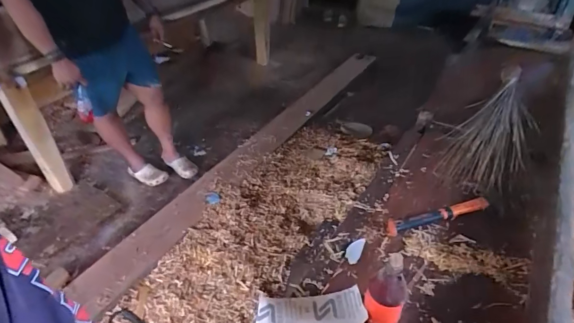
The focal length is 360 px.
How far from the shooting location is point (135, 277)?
62.20 inches

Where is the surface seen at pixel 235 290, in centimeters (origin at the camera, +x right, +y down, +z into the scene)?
(-21.5, 54.2, 149.9)

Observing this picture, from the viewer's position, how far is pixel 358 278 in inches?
30.05

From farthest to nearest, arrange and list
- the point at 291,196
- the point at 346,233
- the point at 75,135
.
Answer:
1. the point at 75,135
2. the point at 291,196
3. the point at 346,233

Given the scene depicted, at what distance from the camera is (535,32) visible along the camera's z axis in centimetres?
159.2

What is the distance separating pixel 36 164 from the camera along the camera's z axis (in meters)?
2.11

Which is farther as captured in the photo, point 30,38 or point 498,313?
point 30,38

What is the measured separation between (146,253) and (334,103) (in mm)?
1623

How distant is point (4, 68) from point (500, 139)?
190.9 centimetres

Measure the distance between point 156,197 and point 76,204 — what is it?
1.506ft

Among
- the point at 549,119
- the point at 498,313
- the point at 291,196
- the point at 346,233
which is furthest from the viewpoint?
the point at 291,196

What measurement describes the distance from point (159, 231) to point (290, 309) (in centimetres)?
125.3

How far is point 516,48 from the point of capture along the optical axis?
5.477 feet

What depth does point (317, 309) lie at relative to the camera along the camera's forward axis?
70.6cm

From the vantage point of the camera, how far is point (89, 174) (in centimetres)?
225.4

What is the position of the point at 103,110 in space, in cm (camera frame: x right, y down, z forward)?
(-99.5, -27.8, 193.6)

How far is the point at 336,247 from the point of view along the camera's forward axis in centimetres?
83.9

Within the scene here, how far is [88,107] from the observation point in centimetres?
163.8

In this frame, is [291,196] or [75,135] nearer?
[291,196]

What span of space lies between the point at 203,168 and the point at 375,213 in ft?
5.46

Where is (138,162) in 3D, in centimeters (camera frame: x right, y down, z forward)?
(-88.7, 0.4, 212.5)

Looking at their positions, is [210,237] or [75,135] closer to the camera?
[210,237]

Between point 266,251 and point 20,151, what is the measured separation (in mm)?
1677
